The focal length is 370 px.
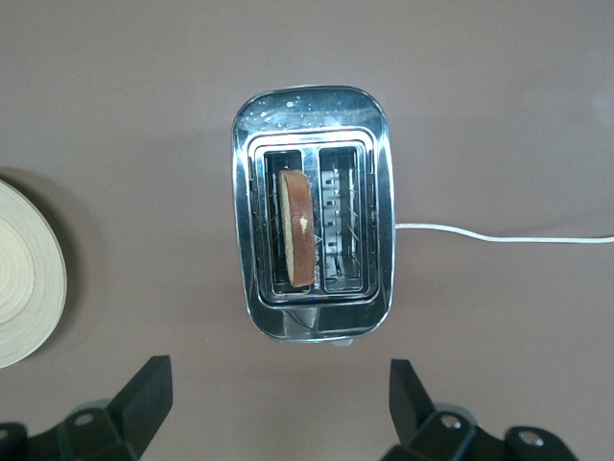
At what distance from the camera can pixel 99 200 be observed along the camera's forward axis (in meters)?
0.537

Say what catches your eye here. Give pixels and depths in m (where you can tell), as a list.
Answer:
- cord [526, 239]
- bread [295, 230]: 0.304 m
- toaster [312, 241]: 0.309 m
- plate [29, 274]: 0.543 m

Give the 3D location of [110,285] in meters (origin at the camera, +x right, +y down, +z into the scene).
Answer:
(-0.301, 0.081, 0.558)

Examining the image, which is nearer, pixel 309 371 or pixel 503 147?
pixel 503 147

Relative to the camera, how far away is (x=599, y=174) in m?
0.527

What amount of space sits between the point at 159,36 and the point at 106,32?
0.073 meters

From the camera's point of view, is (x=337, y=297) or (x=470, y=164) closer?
(x=337, y=297)

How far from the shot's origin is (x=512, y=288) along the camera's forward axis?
1.825ft

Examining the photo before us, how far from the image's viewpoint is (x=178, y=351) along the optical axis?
57.4cm

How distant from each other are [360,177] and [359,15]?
27.7 centimetres

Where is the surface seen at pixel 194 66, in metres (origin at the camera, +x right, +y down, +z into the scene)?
(-0.158, -0.227, 0.507)

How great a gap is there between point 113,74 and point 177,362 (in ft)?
1.415

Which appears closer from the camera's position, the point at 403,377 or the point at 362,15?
the point at 403,377

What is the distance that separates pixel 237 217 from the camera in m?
0.361

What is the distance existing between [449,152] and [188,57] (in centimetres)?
38.6

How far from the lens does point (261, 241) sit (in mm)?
361

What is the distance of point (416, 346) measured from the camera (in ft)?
1.874

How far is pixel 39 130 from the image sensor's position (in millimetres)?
521
